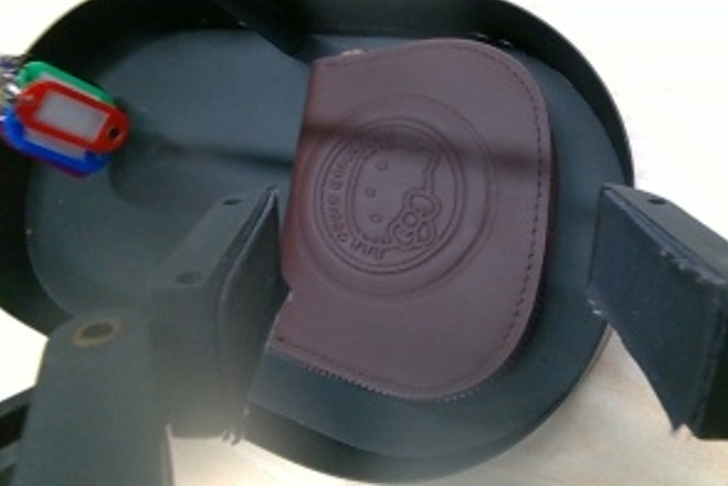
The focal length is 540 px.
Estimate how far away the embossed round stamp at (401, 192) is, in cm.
16.6
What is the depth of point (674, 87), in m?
0.164
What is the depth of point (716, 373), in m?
0.069
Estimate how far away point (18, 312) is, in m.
0.229
